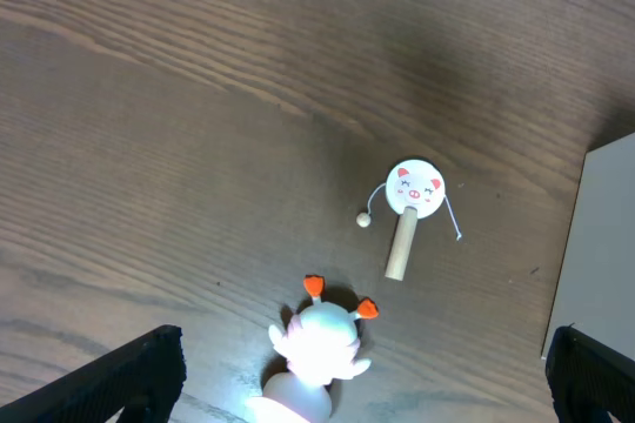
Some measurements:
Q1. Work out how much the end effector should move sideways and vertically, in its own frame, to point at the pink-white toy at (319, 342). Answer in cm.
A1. Left 2.9 cm / down 12.8 cm

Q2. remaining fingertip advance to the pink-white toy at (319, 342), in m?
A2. 0.129 m

